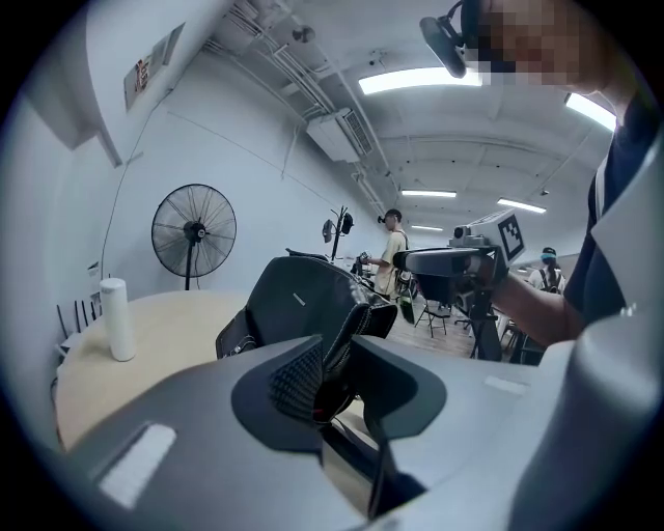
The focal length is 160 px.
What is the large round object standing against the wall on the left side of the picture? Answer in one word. Fan
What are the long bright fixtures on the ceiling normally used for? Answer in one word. Lighting
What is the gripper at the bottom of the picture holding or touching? A black leather-like bag
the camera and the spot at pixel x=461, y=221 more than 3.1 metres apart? yes
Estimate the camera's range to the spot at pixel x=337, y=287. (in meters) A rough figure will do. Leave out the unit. 0.2
